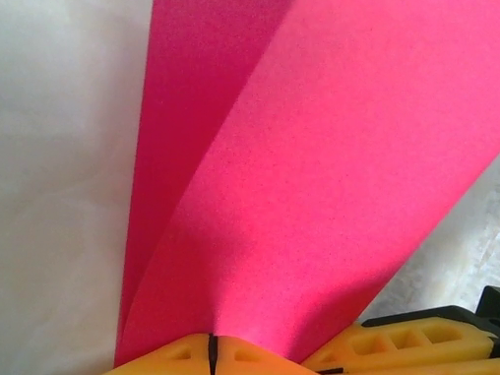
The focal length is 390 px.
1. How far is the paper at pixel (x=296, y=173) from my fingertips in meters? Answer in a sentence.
The gap from the gripper tips to the paper at pixel (x=296, y=173) is around 0.048 metres.
